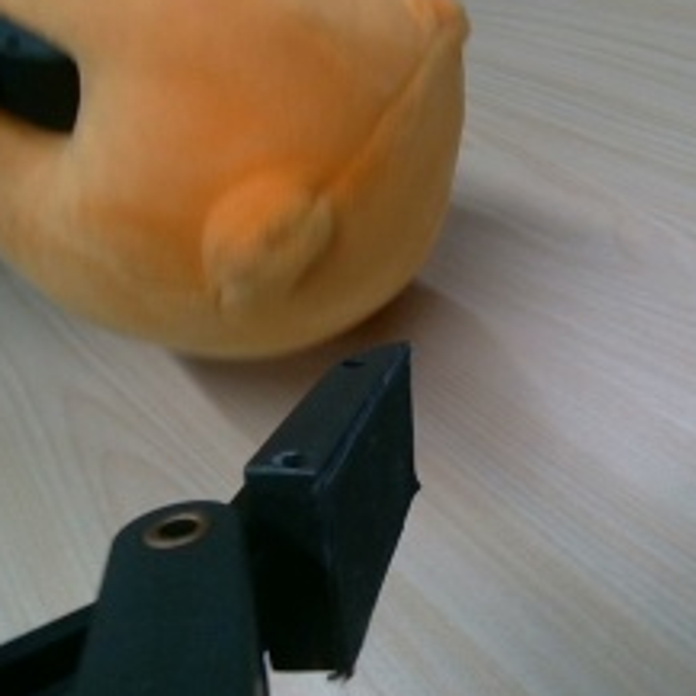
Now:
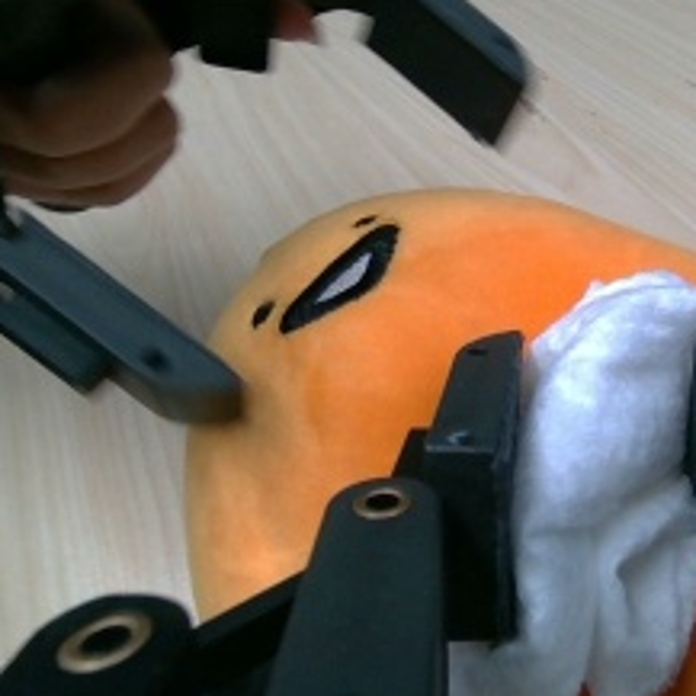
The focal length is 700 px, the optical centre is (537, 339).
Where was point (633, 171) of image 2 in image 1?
hidden
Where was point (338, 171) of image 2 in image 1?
hidden
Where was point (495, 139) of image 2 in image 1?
moved
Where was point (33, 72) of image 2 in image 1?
out of view
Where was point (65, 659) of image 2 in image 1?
on the gripper
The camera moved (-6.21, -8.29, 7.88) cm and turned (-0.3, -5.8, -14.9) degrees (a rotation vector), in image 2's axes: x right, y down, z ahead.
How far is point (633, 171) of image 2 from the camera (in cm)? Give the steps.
Same point in image 1: hidden, so can't triangulate
Estimated depth: about 30.7 cm
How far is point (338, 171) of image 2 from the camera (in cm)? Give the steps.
Same point in image 1: hidden, so can't triangulate
Estimated depth: about 32.2 cm
